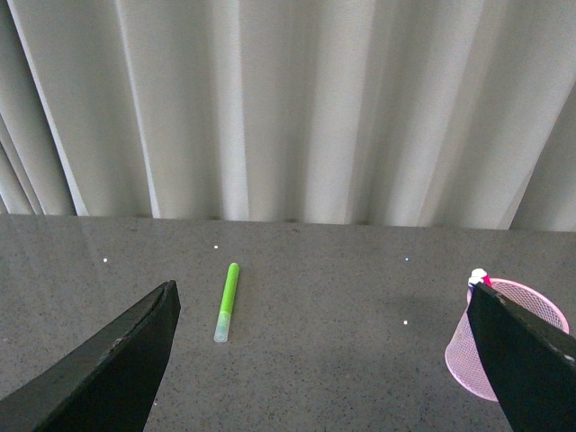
Of the lime-green marker near [227, 301] and pixel [511, 271], the one sitting further away is pixel [511, 271].
Between pixel [280, 285] and pixel [134, 406], the greater distance from the camera belongs to pixel [280, 285].
As the crow flies, pixel [511, 271] to the lime-green marker near [227, 301] is 45.0 centimeters.
Of the two, pixel [228, 398] and pixel [38, 234], the one nearest the camera is pixel [228, 398].
The real-world distance between pixel [134, 406] and pixel [191, 274] is approximately 46.9 centimeters.
